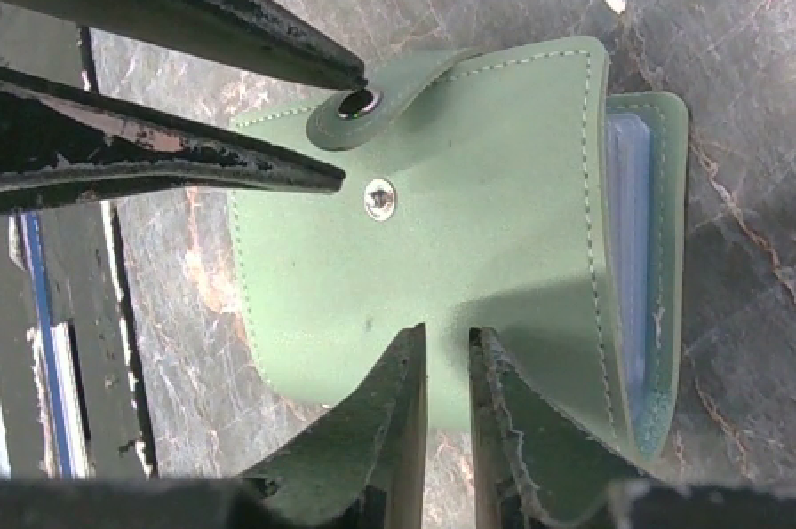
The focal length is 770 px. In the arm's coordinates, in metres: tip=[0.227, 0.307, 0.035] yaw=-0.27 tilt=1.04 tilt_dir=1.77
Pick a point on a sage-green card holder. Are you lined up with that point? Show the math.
Sage-green card holder: at (455, 244)
Where the gripper would land, going straight down: (465, 339)
Error right in the picture ≈ 0.000 m
Error up in the picture ≈ 0.020 m
Picture right, in the arm's axes = (cos(yaw), sin(yaw)) = (cos(-0.27), sin(-0.27)) = (0.964, -0.267)
Picture up, in the arm's axes = (-sin(yaw), cos(yaw)) = (0.267, 0.964)
Move = error right × picture right + error up × picture up = 0.000 × (0.964, -0.267) + 0.020 × (0.267, 0.964) = (0.005, 0.019) m
Goal = tip + move = (0.227, 0.307) + (0.005, 0.019) = (0.232, 0.326) m
Distance to move = √(0.005² + 0.019²) = 0.01965 m
Lined up (within 0.02 m)? 0.01965 < 0.02, so yes
